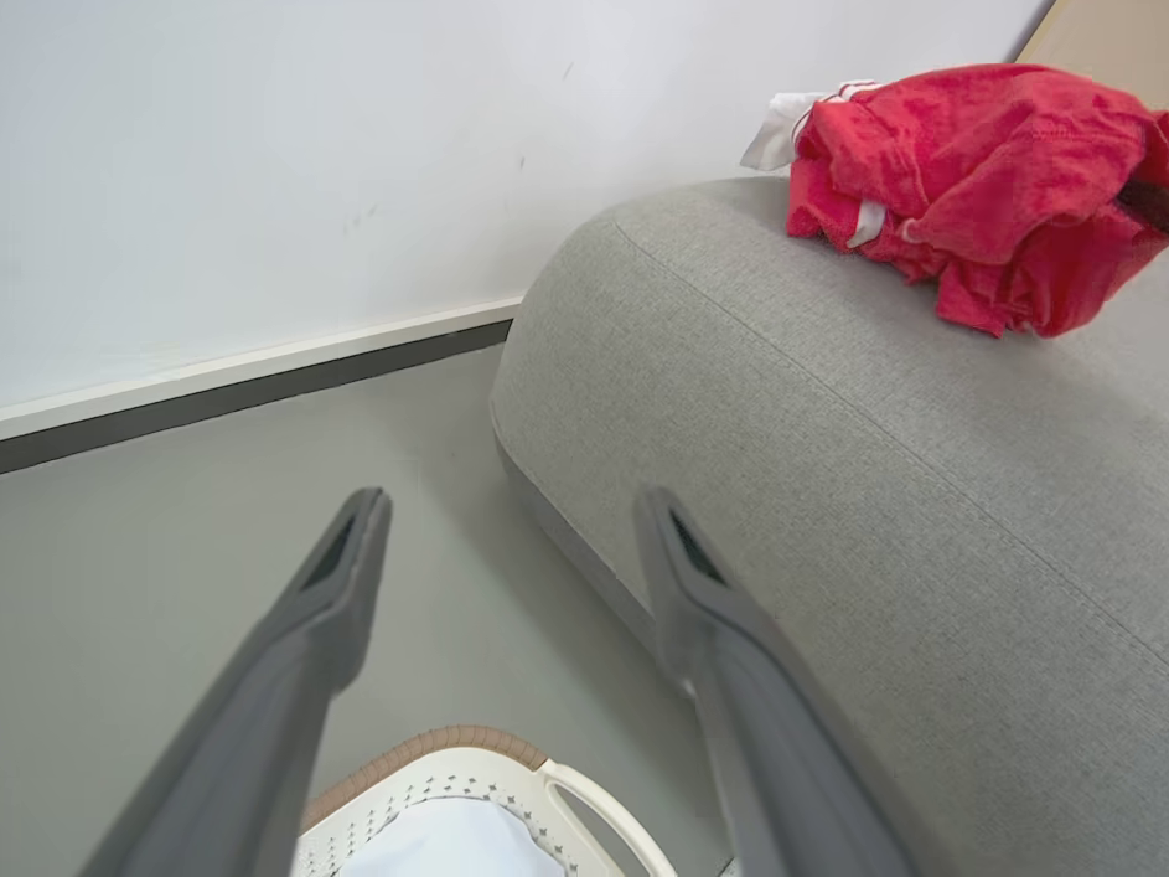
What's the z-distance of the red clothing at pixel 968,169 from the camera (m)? 0.339
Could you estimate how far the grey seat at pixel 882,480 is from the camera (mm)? 335
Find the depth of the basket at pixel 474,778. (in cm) 36.1
